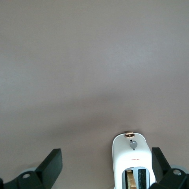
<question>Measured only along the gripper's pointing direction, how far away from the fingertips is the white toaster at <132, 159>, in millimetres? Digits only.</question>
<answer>303</answer>
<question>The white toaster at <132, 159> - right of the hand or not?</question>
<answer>yes</answer>
